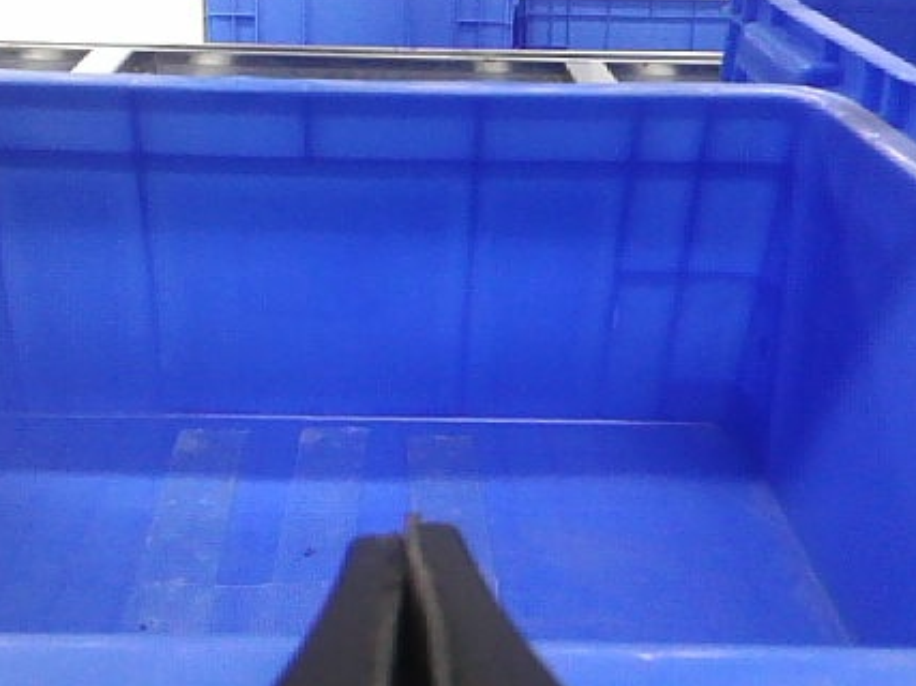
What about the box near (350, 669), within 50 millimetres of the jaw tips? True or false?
true
